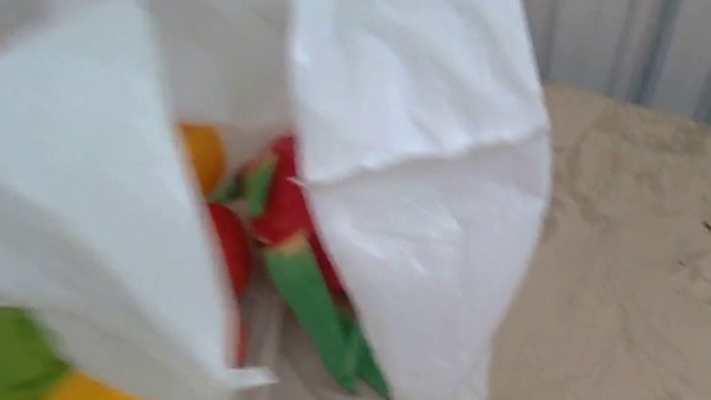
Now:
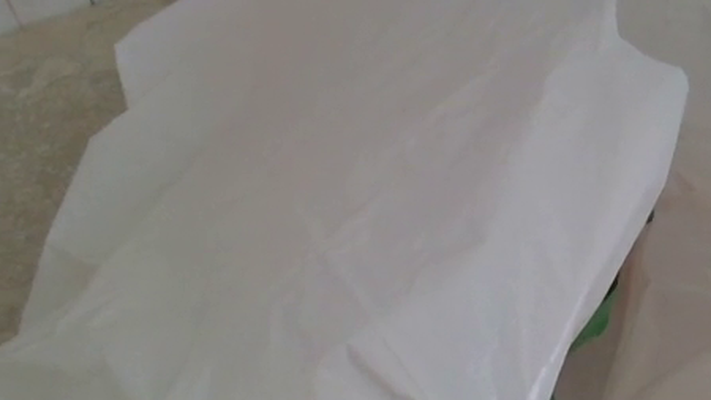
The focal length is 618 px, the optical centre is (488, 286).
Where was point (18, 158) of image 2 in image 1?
out of view
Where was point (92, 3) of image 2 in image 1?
out of view
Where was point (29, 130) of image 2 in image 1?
out of view
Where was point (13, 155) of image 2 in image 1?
out of view
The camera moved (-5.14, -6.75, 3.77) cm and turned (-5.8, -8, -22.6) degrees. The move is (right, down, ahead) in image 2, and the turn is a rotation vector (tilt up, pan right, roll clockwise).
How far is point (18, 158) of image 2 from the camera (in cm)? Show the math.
Same point in image 1: out of view, so can't triangulate
Depth ≈ 35.0 cm
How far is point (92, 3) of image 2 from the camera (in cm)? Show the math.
Same point in image 1: out of view, so can't triangulate
Depth ≈ 42.6 cm
